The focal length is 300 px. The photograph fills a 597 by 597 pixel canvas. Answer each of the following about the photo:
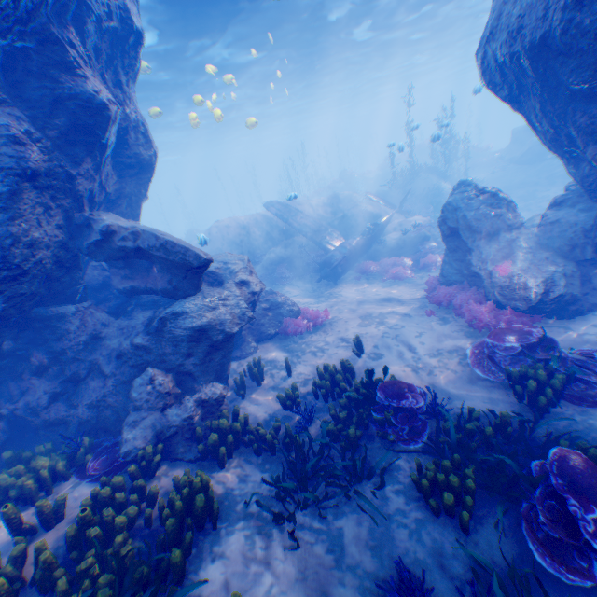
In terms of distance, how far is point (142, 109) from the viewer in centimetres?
2445

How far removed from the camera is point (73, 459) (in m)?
6.22

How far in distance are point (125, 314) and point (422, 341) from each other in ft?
27.0

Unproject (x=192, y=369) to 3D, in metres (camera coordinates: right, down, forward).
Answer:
(-2.60, 1.75, 7.33)

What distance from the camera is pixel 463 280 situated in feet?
32.8

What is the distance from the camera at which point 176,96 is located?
2367cm

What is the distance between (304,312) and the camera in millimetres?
11812

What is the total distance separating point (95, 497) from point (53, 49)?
8.51m

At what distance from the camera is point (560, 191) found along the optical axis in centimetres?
2008

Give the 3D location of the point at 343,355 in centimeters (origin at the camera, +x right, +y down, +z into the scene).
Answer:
(137, 173, 902)

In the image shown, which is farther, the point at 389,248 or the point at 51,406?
the point at 389,248

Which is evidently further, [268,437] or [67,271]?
[67,271]

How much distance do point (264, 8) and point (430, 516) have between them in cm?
2081

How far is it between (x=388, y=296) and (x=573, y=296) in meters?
6.24

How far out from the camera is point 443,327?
353 inches

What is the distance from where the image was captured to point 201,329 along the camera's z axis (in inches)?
290

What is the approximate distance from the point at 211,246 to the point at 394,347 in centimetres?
1471

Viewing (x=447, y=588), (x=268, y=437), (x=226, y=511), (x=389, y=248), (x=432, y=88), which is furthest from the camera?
(x=432, y=88)

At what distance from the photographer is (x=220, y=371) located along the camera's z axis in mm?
8109

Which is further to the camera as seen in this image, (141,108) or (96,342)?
(141,108)

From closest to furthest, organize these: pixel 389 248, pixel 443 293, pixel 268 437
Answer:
pixel 268 437, pixel 443 293, pixel 389 248

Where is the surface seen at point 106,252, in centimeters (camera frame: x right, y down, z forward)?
(-457, -110, 712)

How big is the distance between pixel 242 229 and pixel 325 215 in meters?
6.67
